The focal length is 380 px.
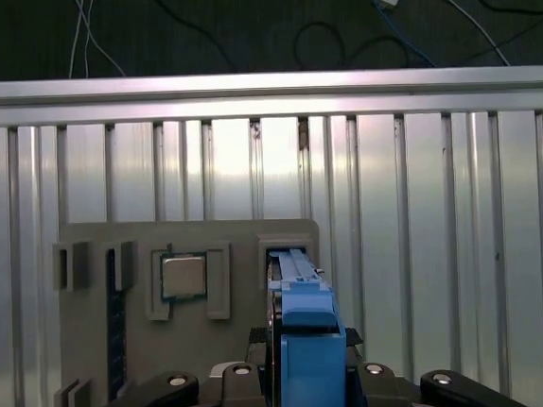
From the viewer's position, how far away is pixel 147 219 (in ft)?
1.011

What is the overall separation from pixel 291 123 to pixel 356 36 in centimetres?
98.2

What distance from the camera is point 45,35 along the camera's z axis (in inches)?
45.71

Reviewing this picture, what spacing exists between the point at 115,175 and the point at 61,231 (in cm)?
6.1

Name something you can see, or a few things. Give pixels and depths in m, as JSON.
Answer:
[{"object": "small silver processor chip", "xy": [184, 276], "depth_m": 0.290}]

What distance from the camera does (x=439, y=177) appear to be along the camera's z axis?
1.019 feet

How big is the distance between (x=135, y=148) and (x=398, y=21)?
43.72 inches

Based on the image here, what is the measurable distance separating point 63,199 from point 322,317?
0.271 metres

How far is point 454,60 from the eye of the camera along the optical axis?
1150 mm

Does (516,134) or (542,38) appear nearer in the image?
(516,134)

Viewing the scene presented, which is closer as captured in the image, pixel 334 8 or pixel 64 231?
pixel 64 231

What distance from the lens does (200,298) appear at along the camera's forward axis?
29.8 cm

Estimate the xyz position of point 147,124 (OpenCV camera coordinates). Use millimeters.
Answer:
(-103, -66, 310)

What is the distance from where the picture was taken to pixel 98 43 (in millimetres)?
1157

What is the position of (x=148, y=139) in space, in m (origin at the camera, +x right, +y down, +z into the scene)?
(-0.102, -0.053, 0.310)

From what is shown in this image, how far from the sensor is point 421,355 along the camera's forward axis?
308mm

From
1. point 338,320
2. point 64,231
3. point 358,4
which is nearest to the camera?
point 338,320

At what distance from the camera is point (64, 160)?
1.026ft
